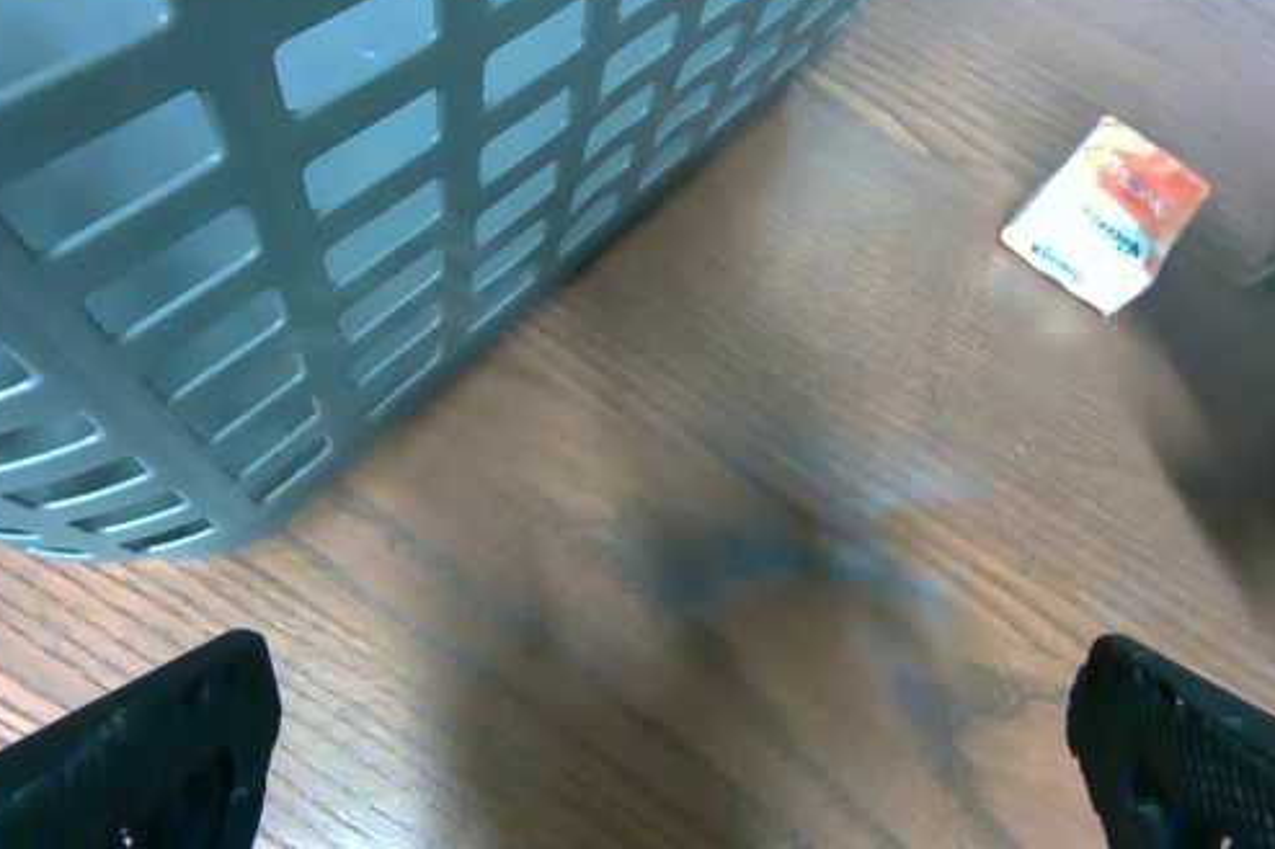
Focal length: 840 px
(1) Which way, left or right, should the grey plastic lattice basket seen at (357, 207) be dragged across the image to reach the small orange-and-white sachet?
Solution: right
(2) Suppose the fingers open to 0.094 m. Is the small orange-and-white sachet too wide to slip between them?
Solution: nope
(3) Thinking about the grey plastic lattice basket seen at (357, 207), would the small orange-and-white sachet need to go farther away from the camera or closer to the camera to end up in the same spot?
Solution: closer
